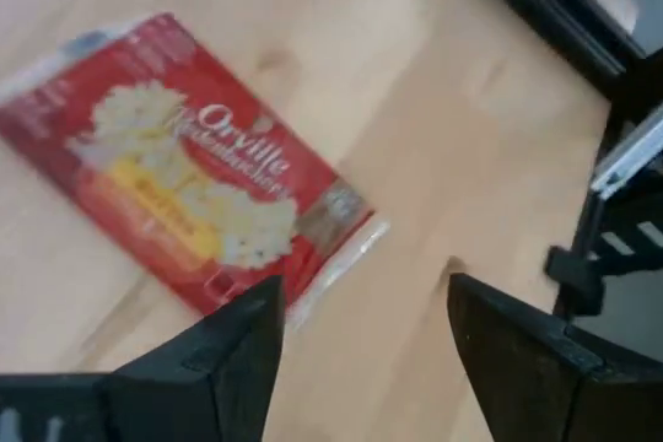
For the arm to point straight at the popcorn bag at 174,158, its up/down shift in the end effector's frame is 0.8in up.
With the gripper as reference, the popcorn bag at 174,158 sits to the left.
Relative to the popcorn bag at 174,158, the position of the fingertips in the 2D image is lower.
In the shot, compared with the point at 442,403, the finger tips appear higher.
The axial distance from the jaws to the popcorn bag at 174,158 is 3.7in.
